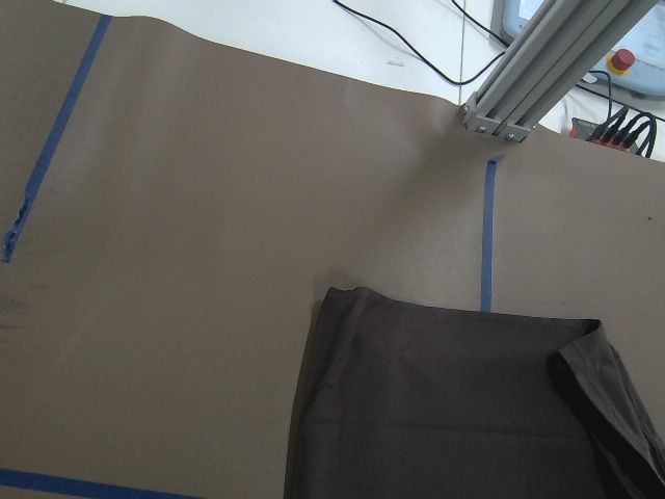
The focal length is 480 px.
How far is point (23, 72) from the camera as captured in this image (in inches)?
16.75

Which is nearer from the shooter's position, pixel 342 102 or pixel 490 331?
pixel 490 331

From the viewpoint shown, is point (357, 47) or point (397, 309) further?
point (357, 47)

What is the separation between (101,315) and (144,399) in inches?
2.87

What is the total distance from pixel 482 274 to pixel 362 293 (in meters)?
0.119

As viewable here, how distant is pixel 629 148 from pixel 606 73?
105 millimetres

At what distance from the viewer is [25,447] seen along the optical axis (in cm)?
33.0

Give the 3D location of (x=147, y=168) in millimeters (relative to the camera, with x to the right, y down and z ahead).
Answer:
(-161, -72, 418)

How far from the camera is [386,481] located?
36.7 cm

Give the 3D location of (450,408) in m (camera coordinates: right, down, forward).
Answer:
(0.097, 0.128, 0.398)

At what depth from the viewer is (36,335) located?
0.355m

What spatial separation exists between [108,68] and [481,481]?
0.482 metres

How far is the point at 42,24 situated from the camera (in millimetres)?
446

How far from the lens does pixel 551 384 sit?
423mm

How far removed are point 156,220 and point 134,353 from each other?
11.0 cm

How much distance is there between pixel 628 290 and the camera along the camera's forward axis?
47.5cm

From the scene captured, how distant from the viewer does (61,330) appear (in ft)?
1.181

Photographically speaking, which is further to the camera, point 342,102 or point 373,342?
point 342,102

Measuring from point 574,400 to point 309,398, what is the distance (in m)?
0.234

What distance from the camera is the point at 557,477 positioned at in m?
0.395

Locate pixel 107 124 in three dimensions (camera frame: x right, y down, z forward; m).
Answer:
(-0.198, -0.113, 0.425)

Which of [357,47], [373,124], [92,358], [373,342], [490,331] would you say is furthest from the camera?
[357,47]

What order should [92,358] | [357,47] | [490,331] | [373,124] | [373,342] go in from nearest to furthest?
[92,358] → [373,342] → [490,331] → [373,124] → [357,47]
